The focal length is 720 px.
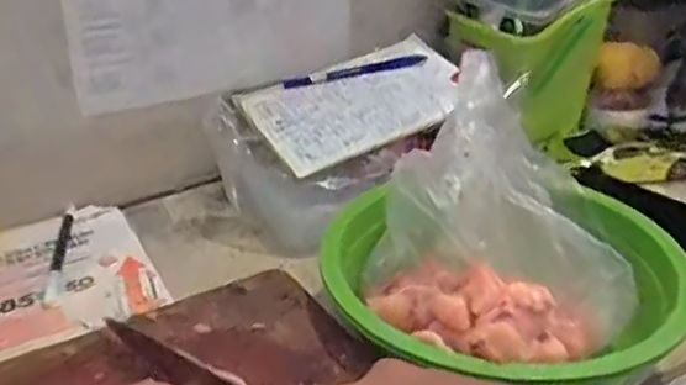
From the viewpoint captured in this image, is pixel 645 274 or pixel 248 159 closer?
pixel 645 274

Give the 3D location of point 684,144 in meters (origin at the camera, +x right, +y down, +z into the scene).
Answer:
(0.367, -0.051, 0.775)

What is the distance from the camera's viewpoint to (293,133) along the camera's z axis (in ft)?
2.126

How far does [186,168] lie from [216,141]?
5.7 centimetres

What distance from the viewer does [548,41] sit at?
2.341 feet

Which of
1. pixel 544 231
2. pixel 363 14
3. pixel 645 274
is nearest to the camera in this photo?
pixel 544 231

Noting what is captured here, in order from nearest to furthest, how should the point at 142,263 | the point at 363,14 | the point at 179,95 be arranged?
the point at 142,263 → the point at 179,95 → the point at 363,14

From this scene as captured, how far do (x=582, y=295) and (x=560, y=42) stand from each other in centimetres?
33.9

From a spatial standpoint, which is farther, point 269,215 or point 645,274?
point 269,215

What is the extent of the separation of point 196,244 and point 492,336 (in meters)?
0.321

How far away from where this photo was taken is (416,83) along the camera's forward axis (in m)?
0.691

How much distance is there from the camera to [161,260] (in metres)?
0.616

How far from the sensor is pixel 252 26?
28.10 inches

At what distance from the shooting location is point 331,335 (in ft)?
1.530

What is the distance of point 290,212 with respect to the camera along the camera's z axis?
636 millimetres

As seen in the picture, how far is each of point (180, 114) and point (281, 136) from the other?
0.103 m

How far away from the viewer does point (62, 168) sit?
0.701 m

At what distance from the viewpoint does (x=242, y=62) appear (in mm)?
714

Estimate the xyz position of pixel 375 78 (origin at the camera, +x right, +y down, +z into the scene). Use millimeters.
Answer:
(32, -112, 710)

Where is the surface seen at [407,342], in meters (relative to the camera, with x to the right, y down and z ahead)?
(0.037, 0.086, 0.414)

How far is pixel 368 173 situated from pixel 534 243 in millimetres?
212

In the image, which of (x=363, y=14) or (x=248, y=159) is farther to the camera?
(x=363, y=14)

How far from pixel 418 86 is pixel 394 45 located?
0.317 ft
